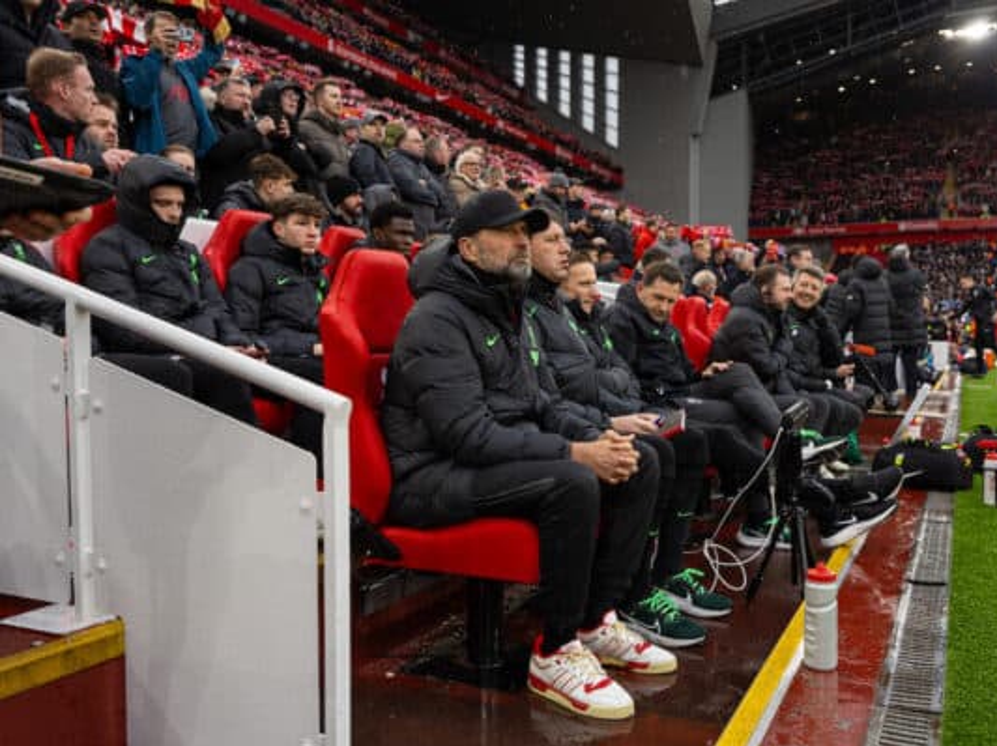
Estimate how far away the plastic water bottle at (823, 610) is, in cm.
300.0
